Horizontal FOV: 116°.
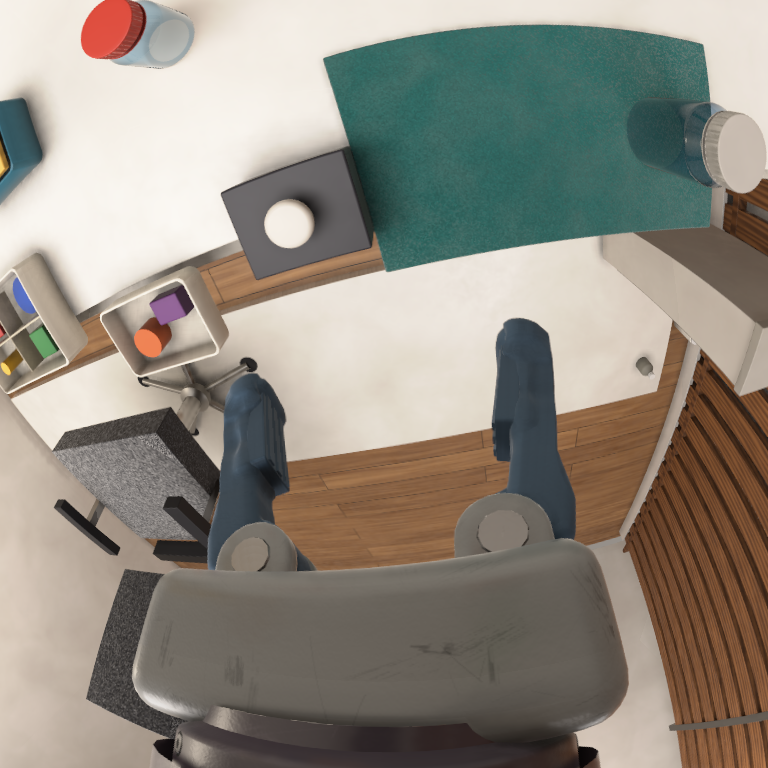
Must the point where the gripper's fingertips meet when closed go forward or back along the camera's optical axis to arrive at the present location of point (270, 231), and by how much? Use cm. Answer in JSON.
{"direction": "forward", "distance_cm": 12.2}

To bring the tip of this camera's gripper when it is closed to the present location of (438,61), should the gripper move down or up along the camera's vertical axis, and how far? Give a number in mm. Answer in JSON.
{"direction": "up", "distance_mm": 244}

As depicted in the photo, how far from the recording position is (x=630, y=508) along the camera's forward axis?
198.3 centimetres

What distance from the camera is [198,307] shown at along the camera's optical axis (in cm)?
32.4

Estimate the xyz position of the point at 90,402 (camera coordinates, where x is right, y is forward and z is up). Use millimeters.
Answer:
(-1366, 1394, -86)

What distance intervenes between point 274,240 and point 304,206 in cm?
3.3

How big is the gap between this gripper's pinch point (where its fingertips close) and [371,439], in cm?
137.8

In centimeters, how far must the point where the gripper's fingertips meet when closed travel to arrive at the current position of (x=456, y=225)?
23.3

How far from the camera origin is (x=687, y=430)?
4.296 feet

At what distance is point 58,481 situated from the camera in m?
1.726

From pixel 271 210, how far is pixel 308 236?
3.3 centimetres

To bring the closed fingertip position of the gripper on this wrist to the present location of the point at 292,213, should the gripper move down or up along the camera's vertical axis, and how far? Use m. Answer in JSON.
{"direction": "up", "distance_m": 0.113}

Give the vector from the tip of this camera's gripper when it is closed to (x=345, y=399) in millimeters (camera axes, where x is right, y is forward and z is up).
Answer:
(-138, 1230, -60)

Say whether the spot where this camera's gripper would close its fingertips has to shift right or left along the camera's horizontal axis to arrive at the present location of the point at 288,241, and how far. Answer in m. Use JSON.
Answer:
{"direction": "left", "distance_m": 0.067}

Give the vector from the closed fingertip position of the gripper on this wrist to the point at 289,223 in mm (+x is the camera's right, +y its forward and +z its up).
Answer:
(-65, 118, 107)

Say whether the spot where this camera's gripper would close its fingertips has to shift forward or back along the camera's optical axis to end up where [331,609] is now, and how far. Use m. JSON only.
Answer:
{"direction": "back", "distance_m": 0.080}

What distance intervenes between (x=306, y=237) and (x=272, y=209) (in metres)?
0.032

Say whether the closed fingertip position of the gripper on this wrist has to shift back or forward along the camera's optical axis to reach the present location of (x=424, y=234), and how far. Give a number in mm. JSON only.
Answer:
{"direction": "forward", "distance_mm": 187}

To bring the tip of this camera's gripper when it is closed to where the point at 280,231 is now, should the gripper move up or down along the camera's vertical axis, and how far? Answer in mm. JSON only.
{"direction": "up", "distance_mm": 103}

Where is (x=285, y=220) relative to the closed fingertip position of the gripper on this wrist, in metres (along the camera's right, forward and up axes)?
(-0.068, 0.117, 0.109)
